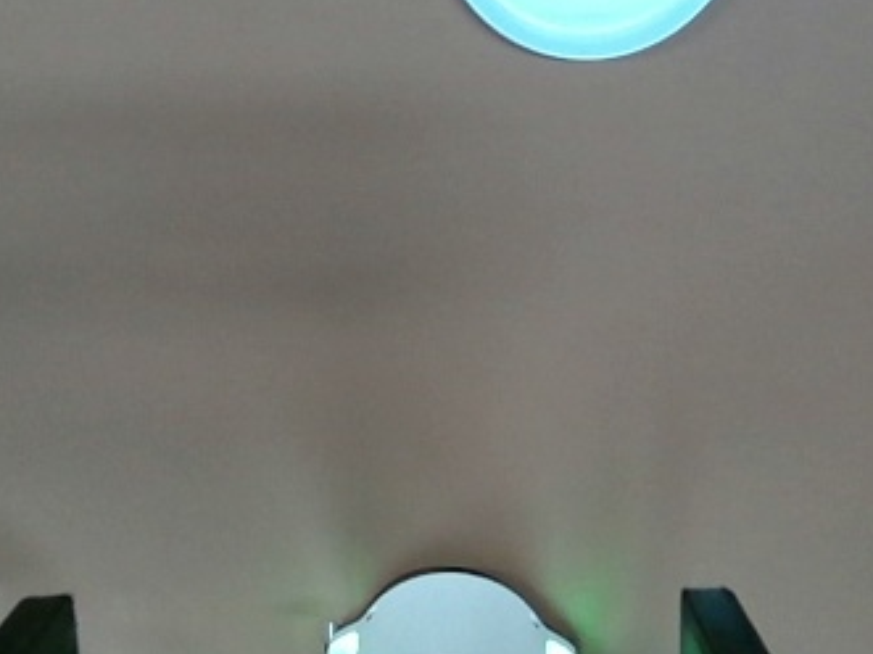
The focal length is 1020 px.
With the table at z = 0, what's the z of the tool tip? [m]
0.510 metres
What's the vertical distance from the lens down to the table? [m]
0.646 metres
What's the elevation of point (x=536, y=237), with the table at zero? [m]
0.000 metres
